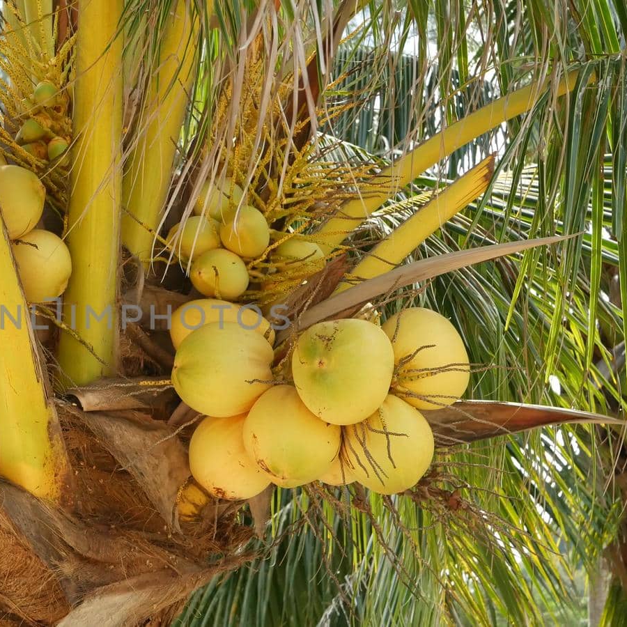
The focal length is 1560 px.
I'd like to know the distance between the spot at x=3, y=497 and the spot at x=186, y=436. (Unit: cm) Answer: 41 centimeters.
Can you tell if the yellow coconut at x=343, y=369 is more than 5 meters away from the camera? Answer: No.
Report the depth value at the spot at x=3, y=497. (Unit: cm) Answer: 312 centimeters.
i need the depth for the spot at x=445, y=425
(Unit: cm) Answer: 326 centimeters.
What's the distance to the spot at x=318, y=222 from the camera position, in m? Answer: 3.49 meters.
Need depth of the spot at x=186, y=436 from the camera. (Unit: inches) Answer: 129 inches.
